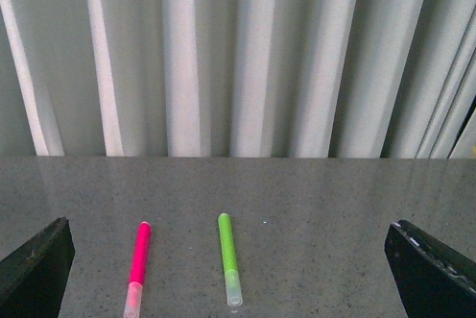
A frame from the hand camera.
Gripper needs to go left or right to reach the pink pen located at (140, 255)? left
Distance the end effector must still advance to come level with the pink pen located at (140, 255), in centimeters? 24.5 cm
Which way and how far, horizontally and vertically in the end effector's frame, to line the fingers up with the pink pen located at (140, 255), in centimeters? left: 6.8 cm, then down: 26.4 cm
